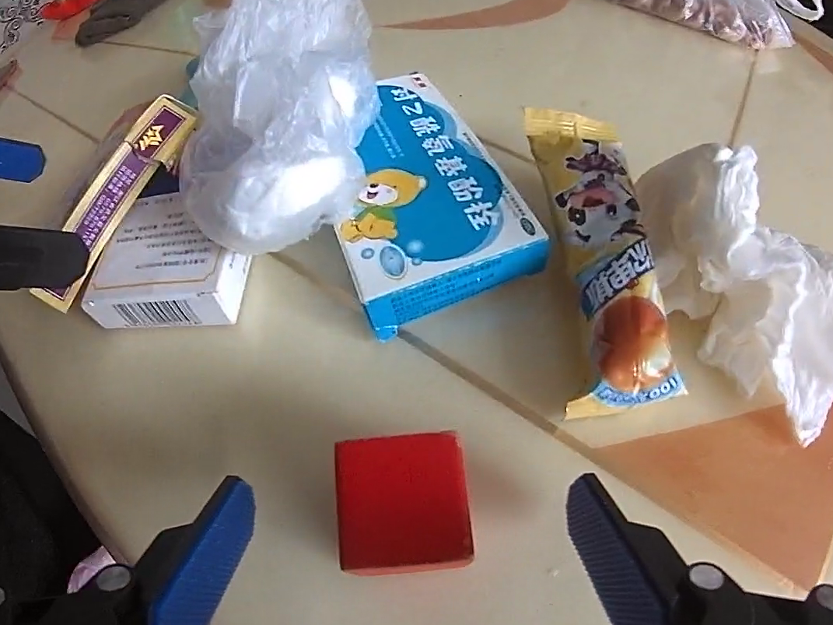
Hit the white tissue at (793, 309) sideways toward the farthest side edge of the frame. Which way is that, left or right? left
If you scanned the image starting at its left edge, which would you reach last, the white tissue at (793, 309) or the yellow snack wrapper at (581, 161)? the white tissue
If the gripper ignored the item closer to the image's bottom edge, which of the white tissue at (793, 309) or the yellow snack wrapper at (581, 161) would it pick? the yellow snack wrapper
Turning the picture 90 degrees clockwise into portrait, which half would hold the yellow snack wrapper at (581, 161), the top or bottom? bottom
